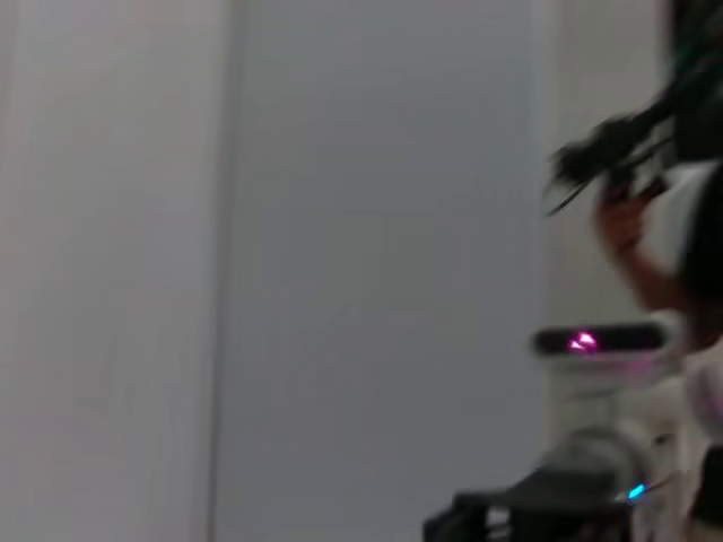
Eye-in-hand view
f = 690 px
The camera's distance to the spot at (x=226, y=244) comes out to 75.2 cm.
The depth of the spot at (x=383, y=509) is 68.9 cm.
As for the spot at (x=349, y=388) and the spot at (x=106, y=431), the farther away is the spot at (x=349, y=388).
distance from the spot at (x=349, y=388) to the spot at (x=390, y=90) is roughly 31.8 cm
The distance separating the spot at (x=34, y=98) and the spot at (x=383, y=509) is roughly 48.6 cm.
